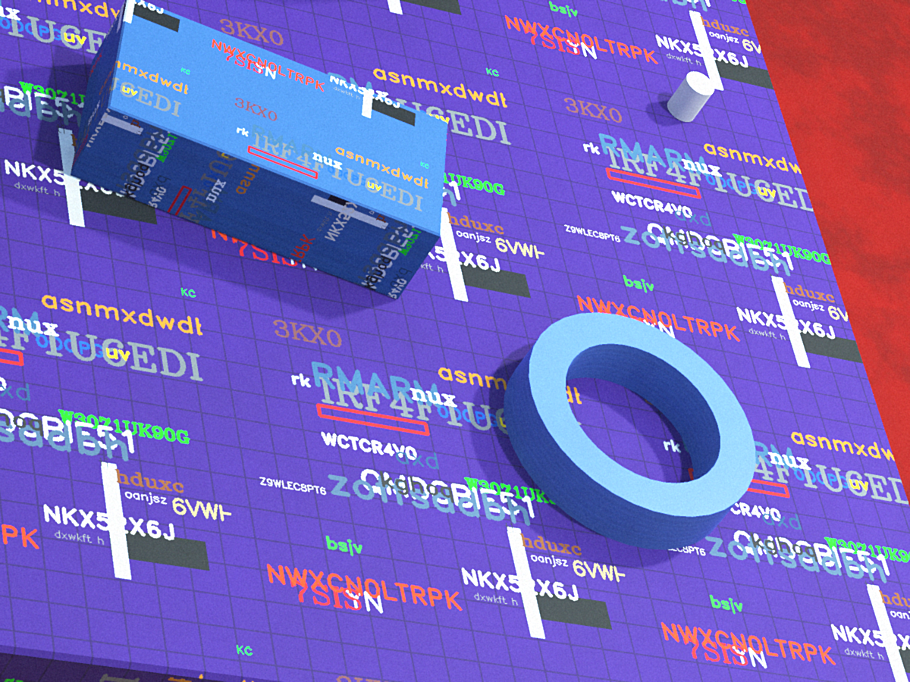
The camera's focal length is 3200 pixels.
Check: the cap located at (690, 96) nearer than 100 cm to camera?
Answer: no
From the box located at (262, 148), how far is the point at (609, 498)? I need it in cm. Use a full sentence.
Answer: Measured point to point, the box located at (262, 148) and the point at (609, 498) are 21 cm apart.
What's the depth to the box located at (262, 148)? I need it in cm. Use a full sentence.
Answer: The box located at (262, 148) is at a depth of 134 cm.
Using depth, how far is the point at (171, 201) from the cap located at (690, 96)? I need it in cm. Use a full sentence.
Answer: From the point at (171, 201) to the cap located at (690, 96) it is 32 cm.
